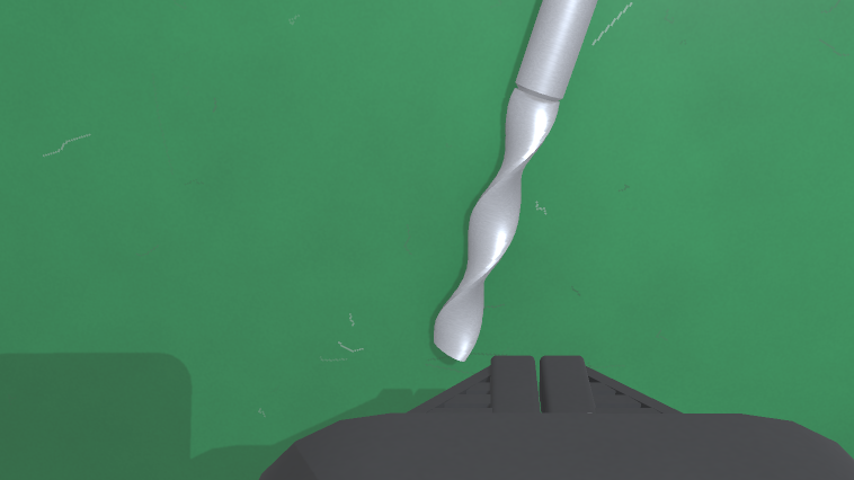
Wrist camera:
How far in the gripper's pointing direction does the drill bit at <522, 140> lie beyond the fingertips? 6.2 centimeters.
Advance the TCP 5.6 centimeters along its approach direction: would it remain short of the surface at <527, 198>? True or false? True.
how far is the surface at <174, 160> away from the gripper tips 11.1 centimeters.
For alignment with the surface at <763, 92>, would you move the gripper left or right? Right.
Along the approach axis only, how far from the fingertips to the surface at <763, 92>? 7.1 centimeters.
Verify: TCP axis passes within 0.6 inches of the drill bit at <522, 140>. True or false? False.
